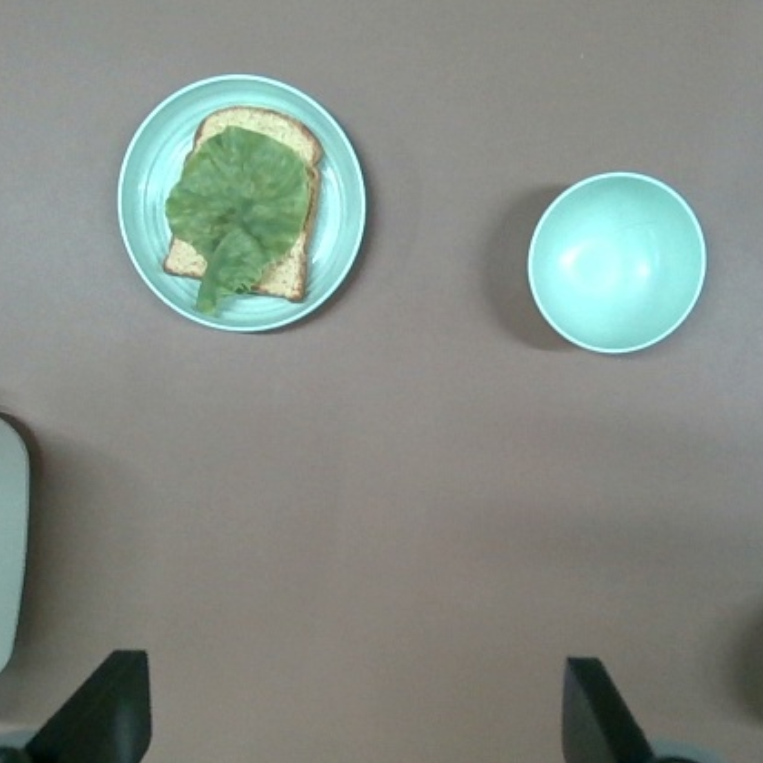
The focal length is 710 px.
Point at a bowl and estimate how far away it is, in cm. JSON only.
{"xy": [616, 249], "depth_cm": 57.2}
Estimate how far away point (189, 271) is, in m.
0.569
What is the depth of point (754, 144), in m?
0.570
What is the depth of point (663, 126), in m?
0.569
